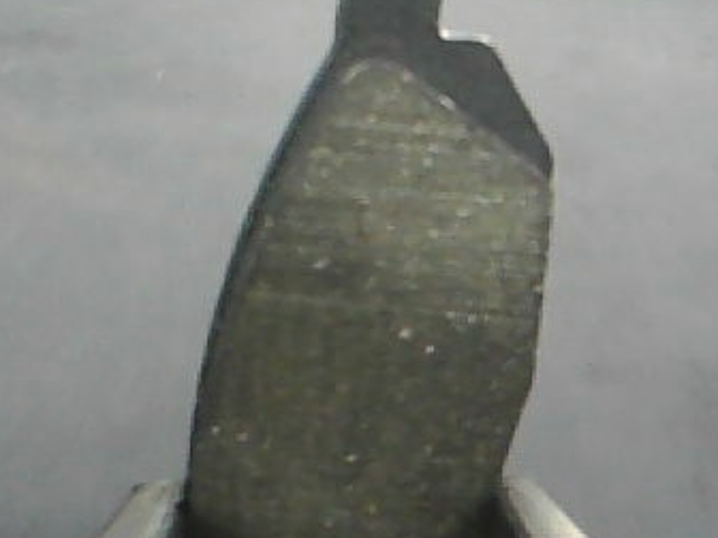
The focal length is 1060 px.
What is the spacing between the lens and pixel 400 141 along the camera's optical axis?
11.7cm

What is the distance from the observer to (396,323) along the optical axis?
0.391 ft

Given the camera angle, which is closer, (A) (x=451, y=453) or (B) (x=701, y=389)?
(A) (x=451, y=453)

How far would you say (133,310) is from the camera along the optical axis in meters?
0.56

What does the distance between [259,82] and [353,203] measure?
2.254 ft

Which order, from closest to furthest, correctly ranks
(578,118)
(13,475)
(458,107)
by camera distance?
1. (458,107)
2. (13,475)
3. (578,118)

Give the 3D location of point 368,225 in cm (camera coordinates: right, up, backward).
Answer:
(0.1, 0.5, -11.7)

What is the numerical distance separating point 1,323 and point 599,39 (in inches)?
21.09

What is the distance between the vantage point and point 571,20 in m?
0.89

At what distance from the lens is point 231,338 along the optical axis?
0.392 feet

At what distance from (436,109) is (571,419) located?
1.312 feet

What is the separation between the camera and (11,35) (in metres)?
0.85

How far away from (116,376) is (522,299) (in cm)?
42.5

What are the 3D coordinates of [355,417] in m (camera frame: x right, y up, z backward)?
(0.000, -0.017, -0.122)

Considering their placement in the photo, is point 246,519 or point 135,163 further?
point 135,163

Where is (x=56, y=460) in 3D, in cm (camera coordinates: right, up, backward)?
(-13.7, -8.7, -47.5)

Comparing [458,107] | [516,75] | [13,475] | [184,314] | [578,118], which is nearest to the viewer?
[458,107]

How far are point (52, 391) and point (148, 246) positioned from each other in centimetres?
12.5

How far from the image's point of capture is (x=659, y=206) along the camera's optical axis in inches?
25.65

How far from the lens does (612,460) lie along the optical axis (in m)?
0.47

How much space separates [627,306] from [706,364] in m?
0.06

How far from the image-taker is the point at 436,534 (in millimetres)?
125

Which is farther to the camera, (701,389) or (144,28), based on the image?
(144,28)
